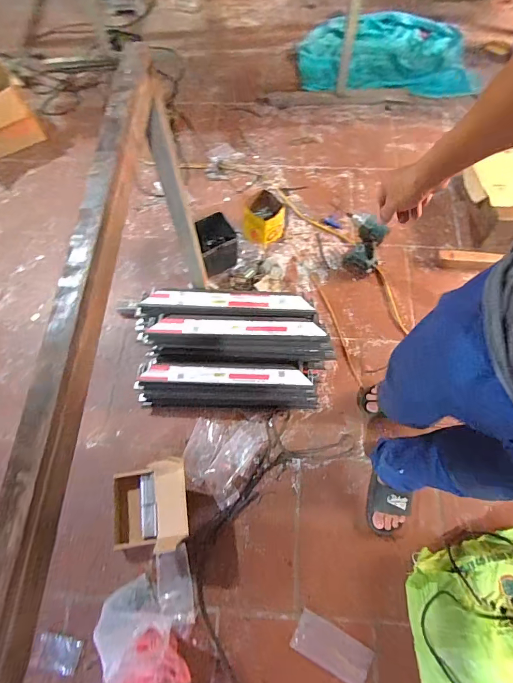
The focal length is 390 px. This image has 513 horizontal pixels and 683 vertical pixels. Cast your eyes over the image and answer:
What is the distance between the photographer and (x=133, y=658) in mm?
897

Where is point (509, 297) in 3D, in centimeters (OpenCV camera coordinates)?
(30.0, -5.2, 45.8)

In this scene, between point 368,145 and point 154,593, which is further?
point 368,145

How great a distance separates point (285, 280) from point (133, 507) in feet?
2.925

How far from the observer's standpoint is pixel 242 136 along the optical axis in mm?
1731

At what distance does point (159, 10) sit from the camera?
2106 mm

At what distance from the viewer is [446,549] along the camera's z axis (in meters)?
1.030

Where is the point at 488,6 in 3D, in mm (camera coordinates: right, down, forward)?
(1204, -1741, 2007)

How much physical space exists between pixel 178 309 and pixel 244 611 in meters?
0.860

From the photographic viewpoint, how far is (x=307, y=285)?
1412mm

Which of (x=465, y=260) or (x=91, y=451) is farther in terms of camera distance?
(x=465, y=260)

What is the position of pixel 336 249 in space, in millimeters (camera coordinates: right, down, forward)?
(306, -354, 1482)

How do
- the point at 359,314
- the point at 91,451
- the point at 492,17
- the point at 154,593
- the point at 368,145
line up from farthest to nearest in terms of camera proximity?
the point at 492,17 → the point at 368,145 → the point at 359,314 → the point at 91,451 → the point at 154,593

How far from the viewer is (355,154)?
168.0 cm

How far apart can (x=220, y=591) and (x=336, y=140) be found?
1.749 m

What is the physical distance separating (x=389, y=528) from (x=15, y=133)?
2021 millimetres

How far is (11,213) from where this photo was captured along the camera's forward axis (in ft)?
5.169

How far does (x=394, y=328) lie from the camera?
1.323 m

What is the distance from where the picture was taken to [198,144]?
5.614ft

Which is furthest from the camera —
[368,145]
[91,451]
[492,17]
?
[492,17]

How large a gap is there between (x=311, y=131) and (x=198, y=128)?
50.5 centimetres

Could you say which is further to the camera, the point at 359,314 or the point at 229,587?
the point at 359,314

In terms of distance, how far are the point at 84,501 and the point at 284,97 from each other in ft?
6.108
